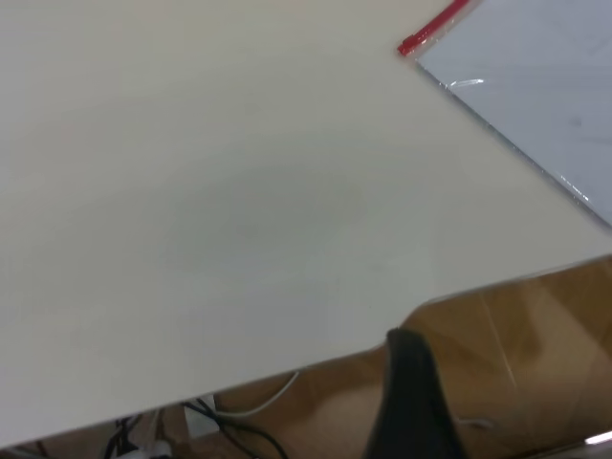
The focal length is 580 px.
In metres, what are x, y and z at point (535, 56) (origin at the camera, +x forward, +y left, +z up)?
(0.516, -0.195, 0.157)

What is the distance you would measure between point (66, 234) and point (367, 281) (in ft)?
0.796

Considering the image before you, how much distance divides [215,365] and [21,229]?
192 millimetres

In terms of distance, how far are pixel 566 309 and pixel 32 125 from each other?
47.43 inches

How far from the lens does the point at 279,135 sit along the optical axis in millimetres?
496

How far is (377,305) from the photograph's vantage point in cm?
45.3

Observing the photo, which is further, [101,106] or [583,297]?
[583,297]

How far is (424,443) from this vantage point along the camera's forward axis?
0.084 m

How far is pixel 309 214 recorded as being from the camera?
1.559 feet

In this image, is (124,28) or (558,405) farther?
(558,405)

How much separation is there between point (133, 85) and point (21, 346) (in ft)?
0.764

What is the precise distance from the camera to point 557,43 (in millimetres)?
519

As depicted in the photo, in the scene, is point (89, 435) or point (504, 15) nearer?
point (504, 15)

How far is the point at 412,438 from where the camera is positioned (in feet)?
0.279

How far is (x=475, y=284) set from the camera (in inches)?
18.02

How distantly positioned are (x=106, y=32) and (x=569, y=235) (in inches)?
16.97

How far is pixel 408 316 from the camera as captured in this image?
45.1cm

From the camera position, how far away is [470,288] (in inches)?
18.00

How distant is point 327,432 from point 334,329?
85.2cm

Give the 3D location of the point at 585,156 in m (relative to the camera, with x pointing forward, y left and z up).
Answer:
(0.488, -0.225, 0.066)

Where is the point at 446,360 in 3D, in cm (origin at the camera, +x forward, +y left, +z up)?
(131.3, -29.8, -27.7)
